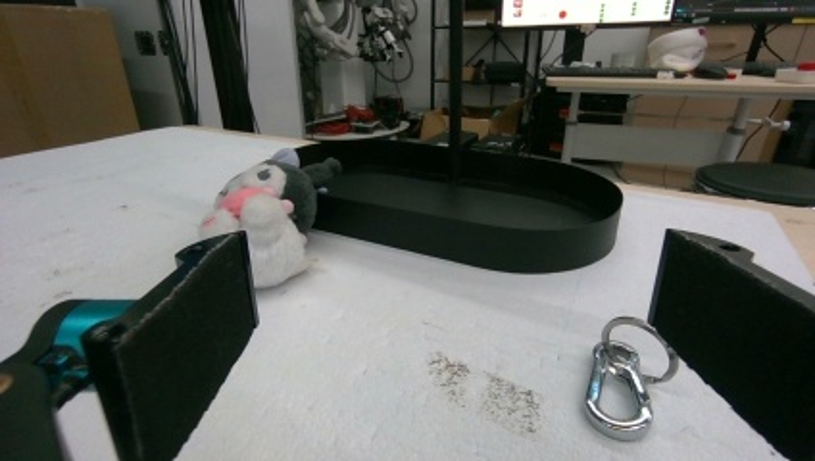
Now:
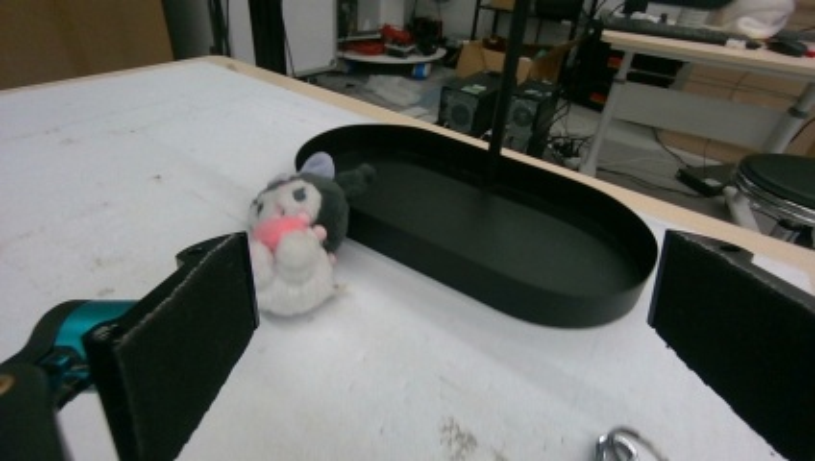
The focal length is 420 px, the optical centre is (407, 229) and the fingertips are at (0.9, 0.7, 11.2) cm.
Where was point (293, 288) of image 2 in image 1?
[261, 250]
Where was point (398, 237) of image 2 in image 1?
[368, 213]
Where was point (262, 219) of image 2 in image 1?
[227, 197]
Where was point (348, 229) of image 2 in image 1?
[318, 215]
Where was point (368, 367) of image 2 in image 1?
[346, 323]
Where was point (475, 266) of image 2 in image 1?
[446, 221]
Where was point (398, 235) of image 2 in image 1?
[368, 211]
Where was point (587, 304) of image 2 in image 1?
[563, 240]
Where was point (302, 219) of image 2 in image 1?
[267, 191]
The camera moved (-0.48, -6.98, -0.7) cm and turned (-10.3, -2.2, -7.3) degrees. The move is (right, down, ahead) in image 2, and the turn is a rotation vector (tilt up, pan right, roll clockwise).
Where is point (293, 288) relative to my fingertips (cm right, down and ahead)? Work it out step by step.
In image 1: (261, 250)
Lens distortion: small
Corrected for the turn = (261, 250) rotated by (10.3, 2.2, 7.3) degrees = (281, 157)
Parallax in y = 157 - 288 = -131 px
Pixels from centre = 157 - 229 = -72 px
Depth = (focal length * move down - pixels from centre * move ahead) / parallax = (420 * (-6.98) - (-72) * (-0.7)) / (-131) = (-2931.6 - 50.4) / (-131) = -2982 / (-131) = 22.8 cm
Right of the camera = (x - centre x) * depth / focal length = (293 - 407) * 22.8 / 420 = -6.2 cm
Down from the camera = (y - centre y) * depth / focal length = (288 - 229) * 22.8 / 420 = 3.2 cm
From the fingertips = (right, down, depth) - fingertips = (-6.2, 3.2, 22.8) - (0.9, 0.7, 11.2) = (-7.1, 2.5, 11.6) cm
Between the fingers? no
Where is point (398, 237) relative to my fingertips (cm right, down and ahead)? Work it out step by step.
In image 1: (368, 213)
Lens distortion: small
Corrected for the turn = (368, 213) rotated by (10.3, 2.2, 7.3) degrees = (391, 132)
Parallax in y = 132 - 237 = -105 px
Pixels from centre = 132 - 229 = -97 px
Depth = (focal length * move down - pixels from centre * move ahead) / parallax = (420 * (-6.98) - (-97) * (-0.7)) / (-105) = (-2931.6 - 67.9) / (-105) = -2999.5 / (-105) = 28.6 cm
Right of the camera = (x - centre x) * depth / focal length = (398 - 407) * 28.6 / 420 = -0.6 cm
Down from the camera = (y - centre y) * depth / focal length = (237 - 229) * 28.6 / 420 = 0.5 cm
From the fingertips = (right, down, depth) - fingertips = (-0.6, 0.5, 28.6) - (0.9, 0.7, 11.2) = (-1.5, -0.2, 17.4) cm
Between the fingers? no
